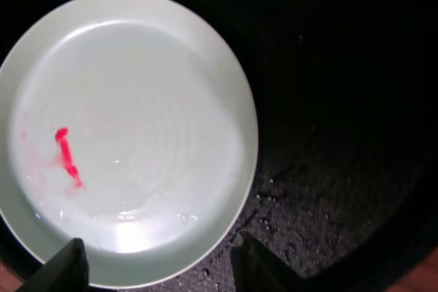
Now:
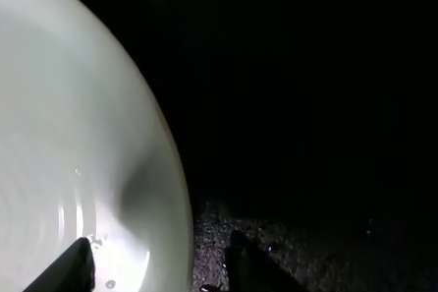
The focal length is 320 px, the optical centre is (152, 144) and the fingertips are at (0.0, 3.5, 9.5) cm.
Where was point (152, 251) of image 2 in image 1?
[232, 165]
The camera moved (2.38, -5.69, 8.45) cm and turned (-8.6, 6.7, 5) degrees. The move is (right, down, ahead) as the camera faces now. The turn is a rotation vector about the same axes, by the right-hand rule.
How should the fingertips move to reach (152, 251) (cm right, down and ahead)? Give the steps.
In image 1: (232, 165)
Lens distortion: small
Without the rotation = (232, 165) rotated by (8.6, -6.7, -5) degrees = (193, 112)
Shift in y = 112 - 251 = -139 px
Pixels from centre = 112 - 144 = -32 px
Depth = (focal length * move down - pixels from centre * move ahead) / shift = (320 * (-5.69) - (-32) * 8.45) / (-139) = (-1820.8 - (-270.4)) / (-139) = -1550.4 / (-139) = 11.2 cm
Right of the camera = (x - centre x) * depth / focal length = (152 - 152) * 11.2 / 320 = 0.0 cm
Down from the camera = (y - centre y) * depth / focal length = (251 - 144) * 11.2 / 320 = 3.7 cm
Offset = (right, down, depth) - fingertips = (0.0, 3.7, 11.2) - (0.0, 3.5, 9.5) = (0.0, 0.2, 1.7) cm
Between the fingers? maybe
